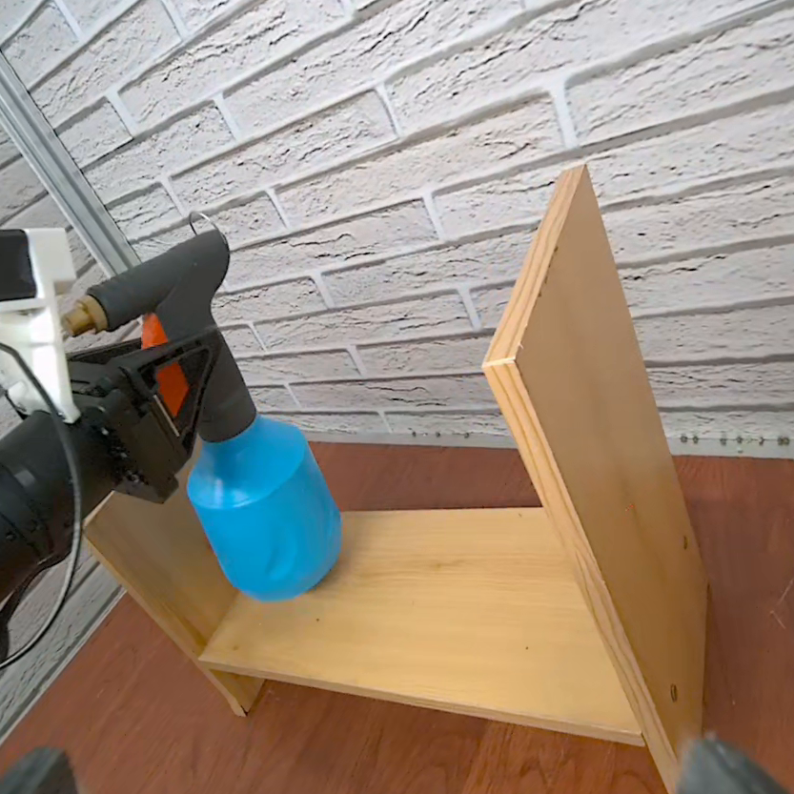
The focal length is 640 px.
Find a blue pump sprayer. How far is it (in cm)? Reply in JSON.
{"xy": [259, 496], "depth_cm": 44.1}
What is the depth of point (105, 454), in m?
0.339
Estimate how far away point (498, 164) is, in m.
0.517
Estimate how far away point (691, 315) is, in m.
0.513
